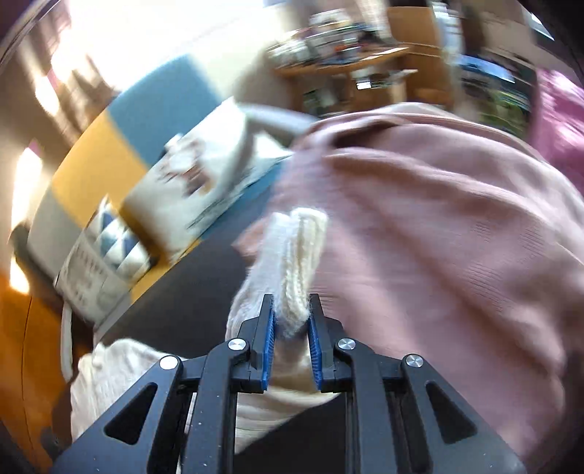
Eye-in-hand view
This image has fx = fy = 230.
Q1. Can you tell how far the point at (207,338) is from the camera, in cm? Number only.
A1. 24.3

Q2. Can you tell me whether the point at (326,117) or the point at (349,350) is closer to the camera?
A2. point at (349,350)

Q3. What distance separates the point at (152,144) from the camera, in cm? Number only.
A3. 64.2

